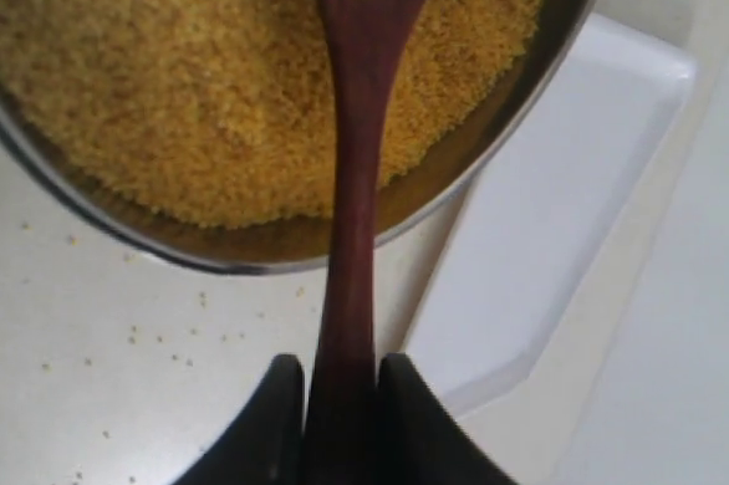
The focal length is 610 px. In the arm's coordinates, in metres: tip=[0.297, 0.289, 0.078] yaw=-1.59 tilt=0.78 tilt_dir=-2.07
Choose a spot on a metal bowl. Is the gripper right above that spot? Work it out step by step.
Metal bowl: at (280, 246)
Where the gripper would land: (132, 199)
Gap right in the image ≈ 0.006 m
Gap up in the image ≈ 0.019 m (as if seen from straight overhead; perspective puts the point's pixel below the landing spot)
Image right, in the arm's axes = (cos(yaw), sin(yaw)) = (cos(-1.59), sin(-1.59)) = (-0.019, -1.000)
Image up, in the arm's axes = (-sin(yaw), cos(yaw)) = (1.000, -0.019)
Move = gap right · image right + gap up · image up = 0.006 · (-0.019, -1.000) + 0.019 · (1.000, -0.019) = (0.019, -0.006) m
Goal = tip + move = (0.297, 0.289) + (0.019, -0.006) = (0.316, 0.283) m
Distance to move = √(0.019² + (-0.006)²) = 0.01992 m
Lined up (within 0.02 m)? 0.01992 < 0.02, so yes
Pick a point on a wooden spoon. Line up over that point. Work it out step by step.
Wooden spoon: at (368, 1)
Where the gripper would land: (132, 199)
Gap right in the image ≈ 0.025 m
Gap up in the image ≈ 0.065 m
Image right, in the arm's axes = (cos(yaw), sin(yaw)) = (cos(-1.59), sin(-1.59)) = (-0.019, -1.000)
Image up, in the arm's axes = (-sin(yaw), cos(yaw)) = (1.000, -0.019)
Move = gap right · image right + gap up · image up = 0.025 · (-0.019, -1.000) + 0.065 · (1.000, -0.019) = (0.065, -0.026) m
Goal = tip + move = (0.297, 0.289) + (0.065, -0.026) = (0.362, 0.263) m
Distance to move = √(0.065² + (-0.026)²) = 0.070 m
Lined up before the move (within 0.02 m)? 0.070 ≥ 0.02, so no
